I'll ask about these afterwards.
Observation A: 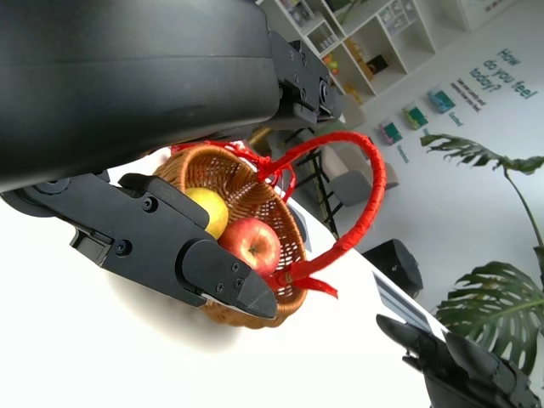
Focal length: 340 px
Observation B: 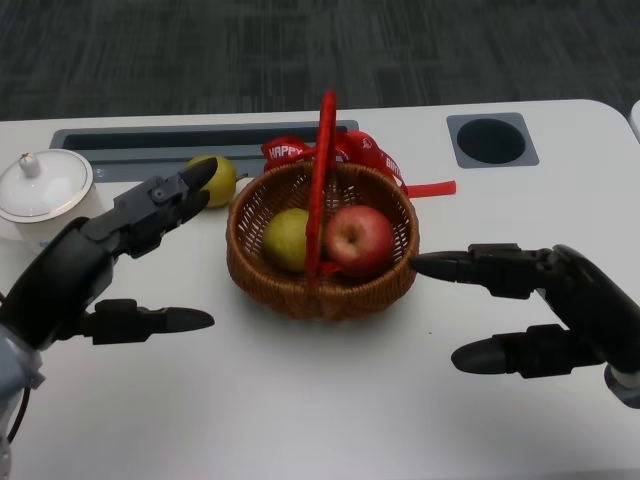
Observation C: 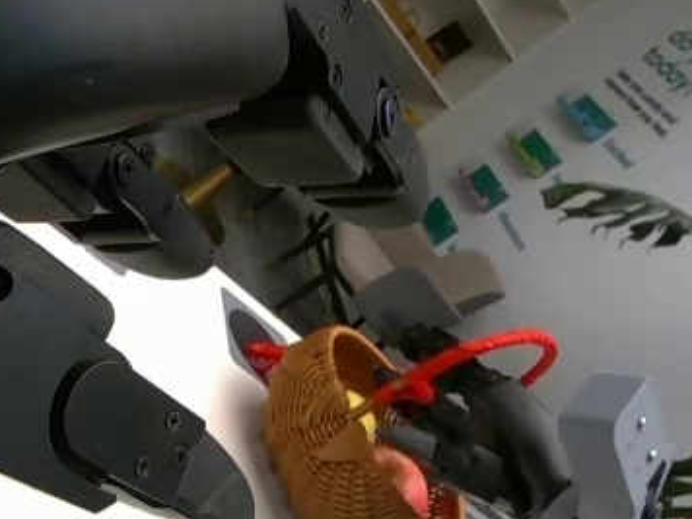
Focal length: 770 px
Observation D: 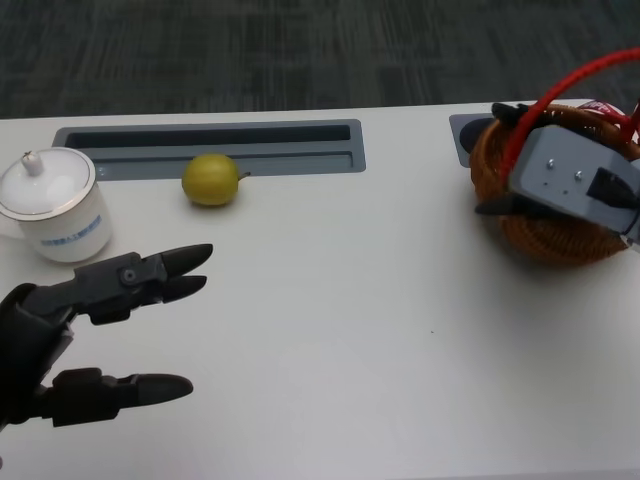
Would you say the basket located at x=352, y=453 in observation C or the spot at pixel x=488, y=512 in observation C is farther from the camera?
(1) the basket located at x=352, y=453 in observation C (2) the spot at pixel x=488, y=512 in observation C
(2)
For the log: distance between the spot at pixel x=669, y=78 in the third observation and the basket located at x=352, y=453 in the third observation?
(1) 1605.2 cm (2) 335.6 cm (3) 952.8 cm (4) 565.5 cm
(2)
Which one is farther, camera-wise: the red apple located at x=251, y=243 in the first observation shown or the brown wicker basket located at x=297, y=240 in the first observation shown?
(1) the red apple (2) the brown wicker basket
(2)
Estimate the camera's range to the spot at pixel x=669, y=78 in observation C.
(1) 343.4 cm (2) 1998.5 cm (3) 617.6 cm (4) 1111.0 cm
(1)
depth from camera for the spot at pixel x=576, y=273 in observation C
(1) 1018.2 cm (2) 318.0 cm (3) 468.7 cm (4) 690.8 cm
(2)
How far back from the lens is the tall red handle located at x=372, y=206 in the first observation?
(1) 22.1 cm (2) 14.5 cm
(1)
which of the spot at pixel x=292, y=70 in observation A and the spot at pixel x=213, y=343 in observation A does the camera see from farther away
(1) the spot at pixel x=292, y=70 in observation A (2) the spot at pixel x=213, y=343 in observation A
(2)
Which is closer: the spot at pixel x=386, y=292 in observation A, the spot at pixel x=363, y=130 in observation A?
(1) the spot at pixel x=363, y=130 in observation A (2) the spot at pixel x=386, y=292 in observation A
(2)
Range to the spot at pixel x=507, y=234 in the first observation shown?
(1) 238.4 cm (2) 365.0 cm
(1)
